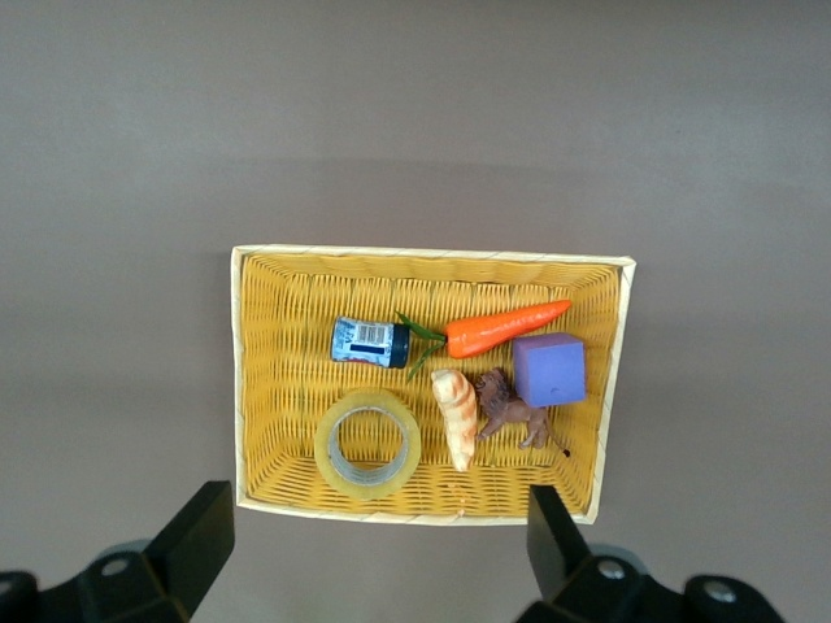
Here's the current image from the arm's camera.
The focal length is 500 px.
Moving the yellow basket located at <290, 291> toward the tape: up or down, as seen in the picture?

down

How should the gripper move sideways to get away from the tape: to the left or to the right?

right

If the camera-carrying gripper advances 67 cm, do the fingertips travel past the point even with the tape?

Yep

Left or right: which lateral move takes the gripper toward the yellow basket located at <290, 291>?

left

